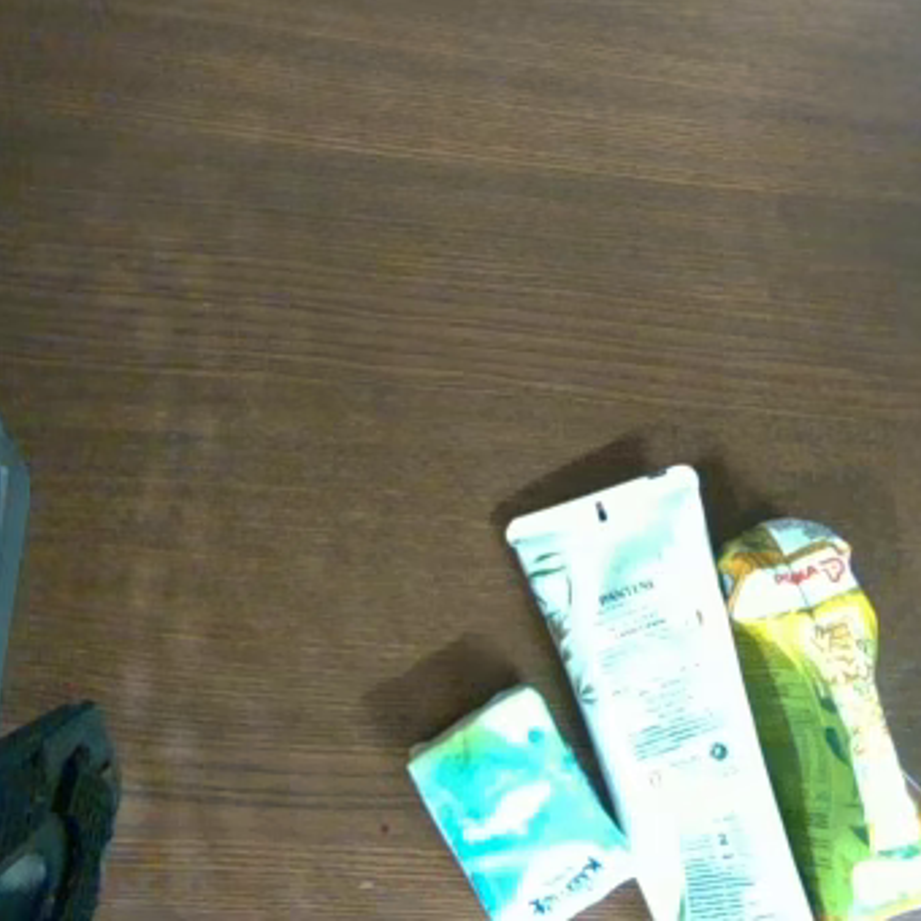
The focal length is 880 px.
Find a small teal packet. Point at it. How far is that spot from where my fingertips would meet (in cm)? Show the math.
Where the fingertips would meet: at (545, 747), depth ≈ 9.5 cm
Small teal packet: at (524, 822), depth ≈ 30.5 cm
Ahead = object depth - fingertip depth = 30.5 - 9.5 = 21.0 cm
Right of the fingertips ≈ -0.9 cm
Down from the fingertips ≈ 10.1 cm
Total distance = √(ahead² + right² + down²) = √(21.0² + (-0.9)² + 10.1²) = 23.3 cm
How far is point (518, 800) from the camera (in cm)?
30.6
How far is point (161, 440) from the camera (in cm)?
35.2
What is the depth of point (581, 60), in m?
0.410
